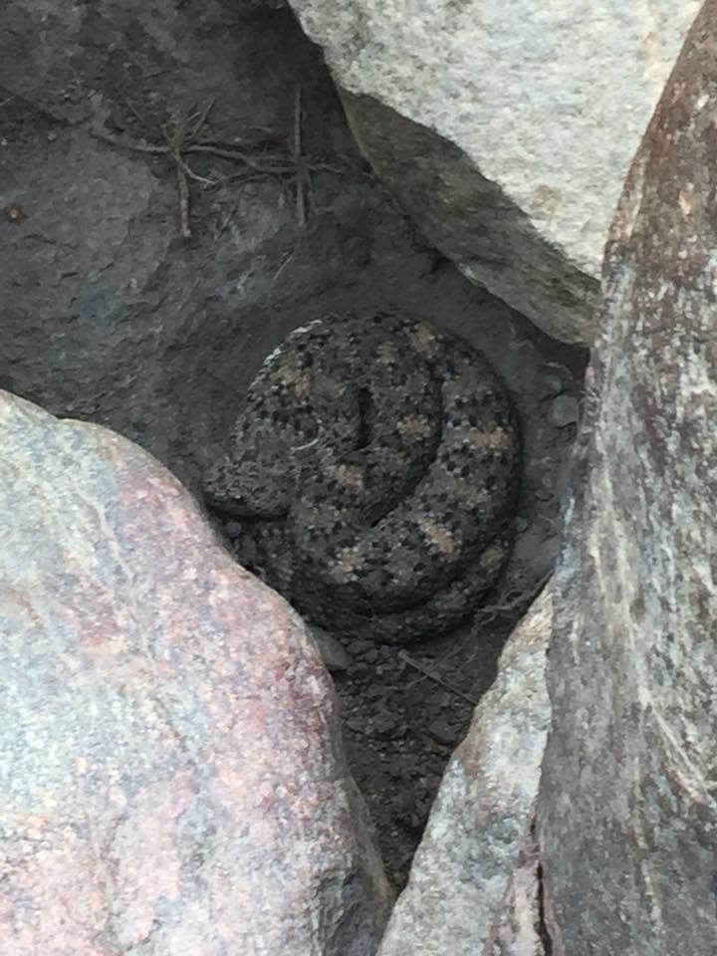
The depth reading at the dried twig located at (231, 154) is 1.048 m.
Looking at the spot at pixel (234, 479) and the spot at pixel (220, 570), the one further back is the spot at pixel (234, 479).
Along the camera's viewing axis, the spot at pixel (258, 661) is 0.826 m out.
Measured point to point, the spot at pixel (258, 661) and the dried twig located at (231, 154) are 0.329 m apart.
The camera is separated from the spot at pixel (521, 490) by 1.089 m.
